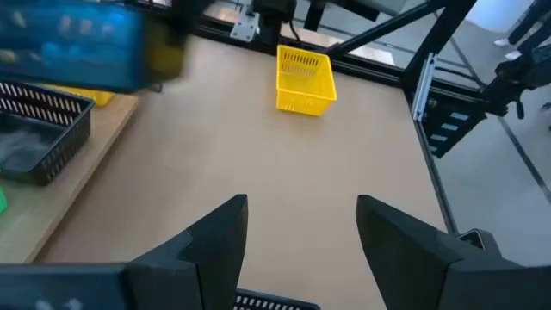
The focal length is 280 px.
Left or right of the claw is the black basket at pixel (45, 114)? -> Left, judging by the image.
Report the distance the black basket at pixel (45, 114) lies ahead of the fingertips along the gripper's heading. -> Approx. 26.3 cm.
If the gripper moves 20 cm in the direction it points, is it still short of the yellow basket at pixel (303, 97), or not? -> yes
